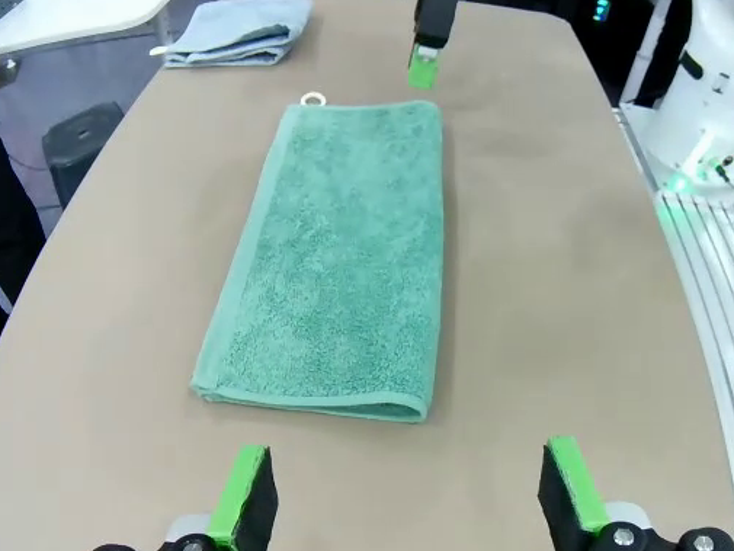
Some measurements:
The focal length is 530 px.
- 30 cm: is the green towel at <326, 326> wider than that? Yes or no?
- no
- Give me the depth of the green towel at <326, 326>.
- about 38.5 cm
